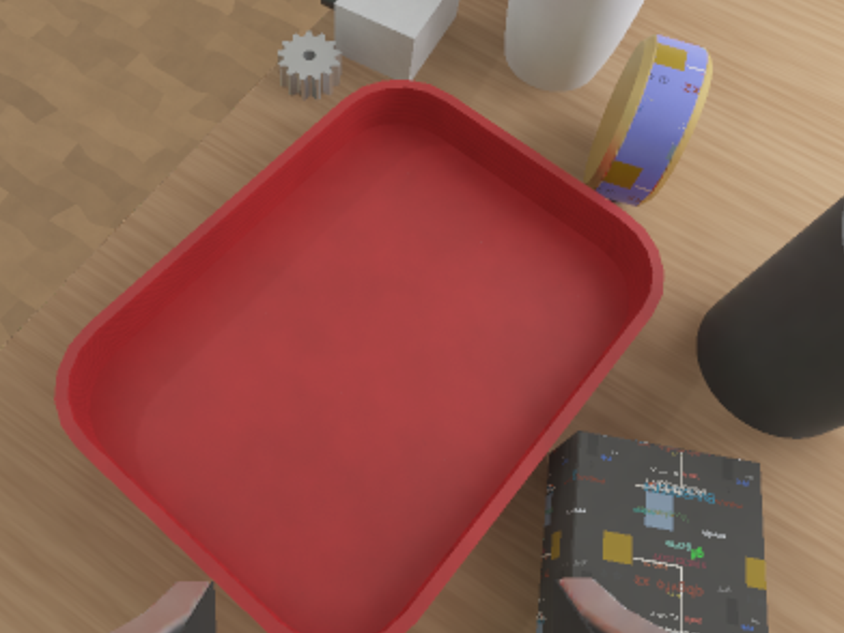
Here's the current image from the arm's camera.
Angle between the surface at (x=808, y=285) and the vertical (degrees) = 0
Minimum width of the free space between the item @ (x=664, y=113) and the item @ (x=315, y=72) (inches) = 6
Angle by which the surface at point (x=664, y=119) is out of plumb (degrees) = 50
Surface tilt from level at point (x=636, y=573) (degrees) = 0
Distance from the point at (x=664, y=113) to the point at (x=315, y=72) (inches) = 8
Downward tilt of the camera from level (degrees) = 64
